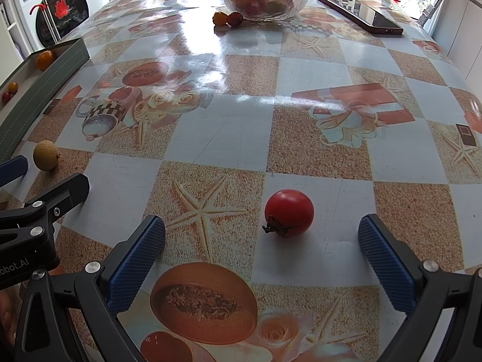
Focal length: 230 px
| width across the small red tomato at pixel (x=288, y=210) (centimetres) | 2.2 |
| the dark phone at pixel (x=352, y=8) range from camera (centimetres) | 29.6 |
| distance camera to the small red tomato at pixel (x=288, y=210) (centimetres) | 9.8 |
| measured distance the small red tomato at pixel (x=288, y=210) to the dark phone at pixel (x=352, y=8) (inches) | 13.9 |
